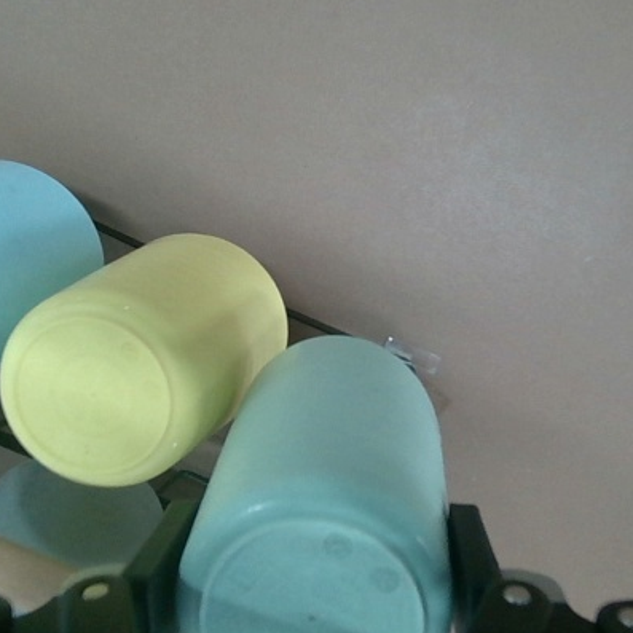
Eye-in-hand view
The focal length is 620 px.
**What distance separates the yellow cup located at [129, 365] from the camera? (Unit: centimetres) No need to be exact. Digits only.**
17

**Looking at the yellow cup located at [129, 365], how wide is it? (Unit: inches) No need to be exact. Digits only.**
2

